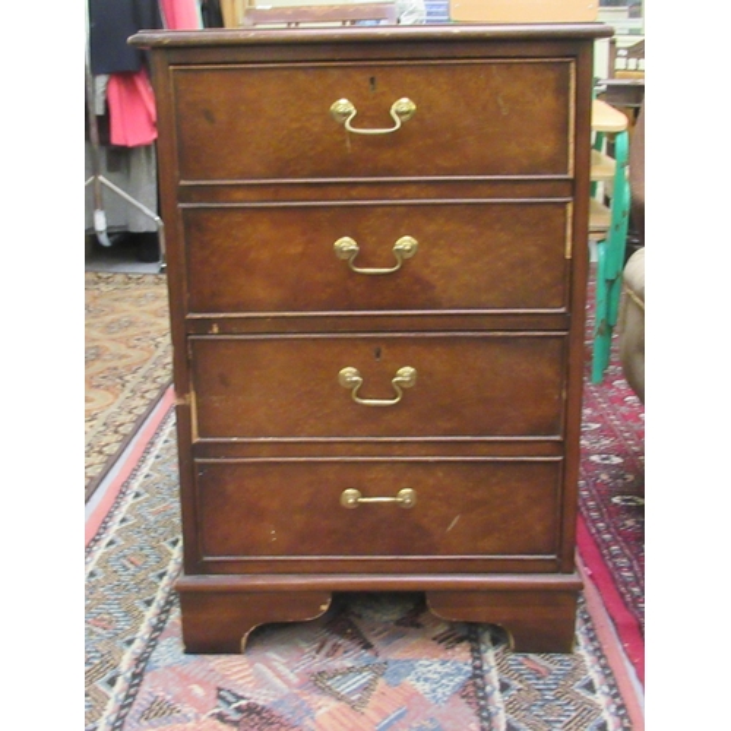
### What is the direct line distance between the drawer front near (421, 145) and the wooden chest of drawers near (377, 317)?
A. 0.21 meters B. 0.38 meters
A

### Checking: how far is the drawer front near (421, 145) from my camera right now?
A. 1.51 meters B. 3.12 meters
A

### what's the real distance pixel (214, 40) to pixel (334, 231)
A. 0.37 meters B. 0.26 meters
B

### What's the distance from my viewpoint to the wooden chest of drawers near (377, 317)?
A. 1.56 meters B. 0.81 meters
A

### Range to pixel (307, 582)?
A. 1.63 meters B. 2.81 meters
A

